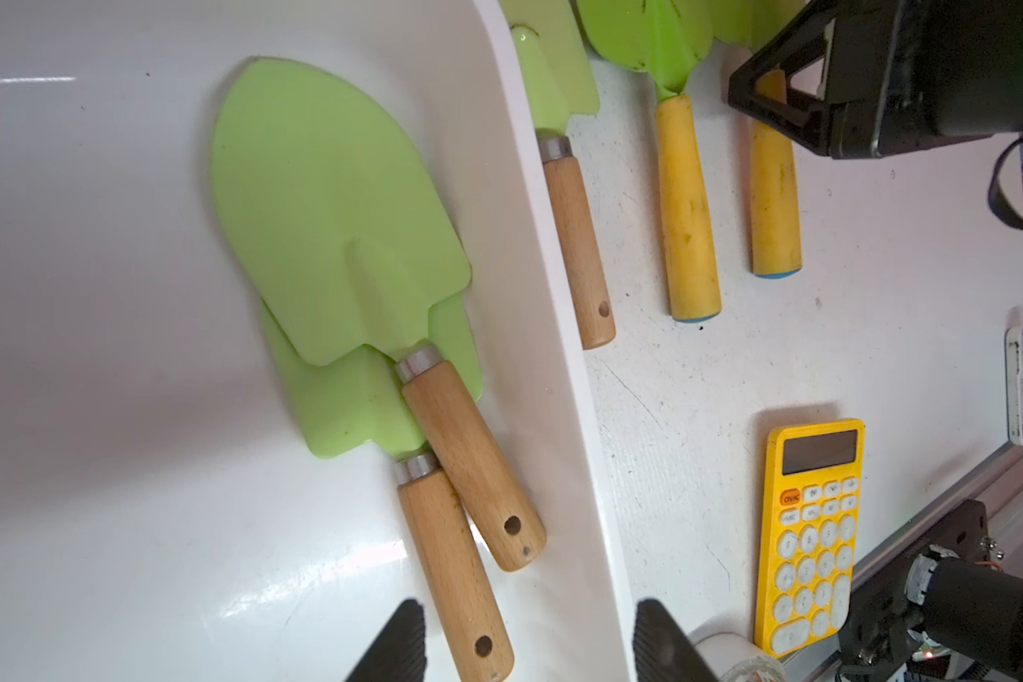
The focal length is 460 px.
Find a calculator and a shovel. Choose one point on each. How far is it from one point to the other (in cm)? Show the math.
Calculator: at (813, 455), depth ≈ 27.7 cm
Shovel: at (645, 13), depth ≈ 21.0 cm
Offset in the image plane ≈ 23.6 cm
Depth offset = 27.7 − 21.0 = 6.7 cm
Straight-line distance = √(offset in the image plane² + depth offset²) = √(23.6² + 6.7²) = 24.5 cm
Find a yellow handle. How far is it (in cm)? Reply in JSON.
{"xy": [686, 217], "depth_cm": 22.0}
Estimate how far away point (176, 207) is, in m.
0.15
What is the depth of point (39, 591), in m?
0.14
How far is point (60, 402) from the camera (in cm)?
14.1
